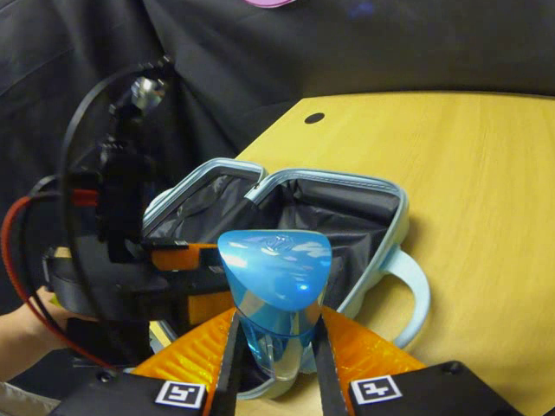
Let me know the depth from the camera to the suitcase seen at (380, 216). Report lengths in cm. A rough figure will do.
32

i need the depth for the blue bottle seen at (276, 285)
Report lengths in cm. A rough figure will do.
9

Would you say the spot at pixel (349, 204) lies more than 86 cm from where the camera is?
no

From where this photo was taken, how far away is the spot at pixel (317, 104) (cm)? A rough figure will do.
69

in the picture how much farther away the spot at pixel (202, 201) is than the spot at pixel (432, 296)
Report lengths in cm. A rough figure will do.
24

